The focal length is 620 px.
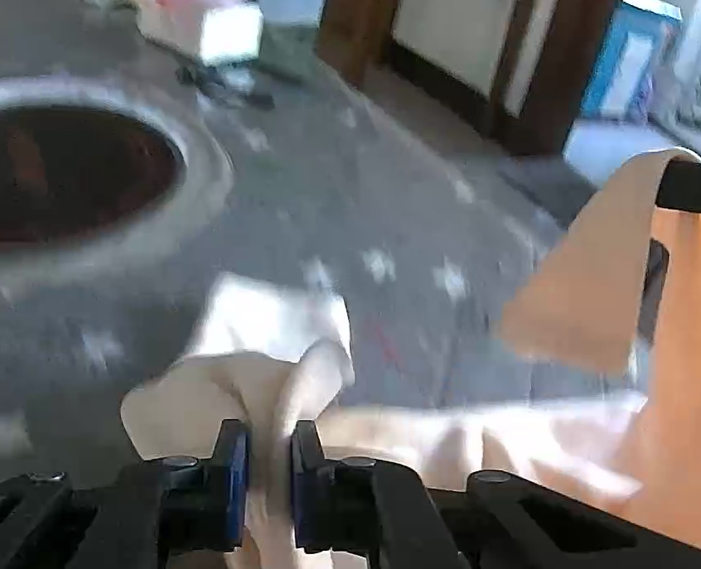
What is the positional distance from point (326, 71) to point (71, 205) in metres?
0.36

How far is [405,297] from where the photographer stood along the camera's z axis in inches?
14.84

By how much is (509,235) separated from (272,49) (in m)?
0.37

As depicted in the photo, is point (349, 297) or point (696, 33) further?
point (696, 33)

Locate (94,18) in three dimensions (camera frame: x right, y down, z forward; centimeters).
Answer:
(-31.2, -33.6, 67.4)

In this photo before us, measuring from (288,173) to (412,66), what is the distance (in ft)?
7.54

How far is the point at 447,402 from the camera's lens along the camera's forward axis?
1.039 feet

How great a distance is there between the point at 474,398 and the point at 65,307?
22.4cm

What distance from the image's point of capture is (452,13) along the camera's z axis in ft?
7.56

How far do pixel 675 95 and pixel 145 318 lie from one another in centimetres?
382.0

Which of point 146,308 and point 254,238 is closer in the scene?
point 146,308

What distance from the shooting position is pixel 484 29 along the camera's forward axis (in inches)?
86.63

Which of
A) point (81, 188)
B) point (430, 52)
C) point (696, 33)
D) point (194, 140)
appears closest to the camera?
point (81, 188)

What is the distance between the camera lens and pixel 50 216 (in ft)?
1.19

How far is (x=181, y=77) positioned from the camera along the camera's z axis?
56.7 centimetres

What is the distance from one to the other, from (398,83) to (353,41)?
0.84 m

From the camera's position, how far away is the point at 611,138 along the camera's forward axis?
2.75 m

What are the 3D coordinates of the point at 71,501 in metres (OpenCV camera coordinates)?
(-0.042, 0.034, 0.084)

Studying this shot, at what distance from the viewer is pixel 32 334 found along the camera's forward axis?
284mm

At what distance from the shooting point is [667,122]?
3.27 metres

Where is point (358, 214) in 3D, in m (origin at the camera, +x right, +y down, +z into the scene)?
(0.006, -0.050, 0.438)

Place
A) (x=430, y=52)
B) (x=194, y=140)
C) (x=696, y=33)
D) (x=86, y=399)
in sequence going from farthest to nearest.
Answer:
(x=696, y=33) > (x=430, y=52) > (x=194, y=140) > (x=86, y=399)

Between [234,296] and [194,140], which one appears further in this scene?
[194,140]
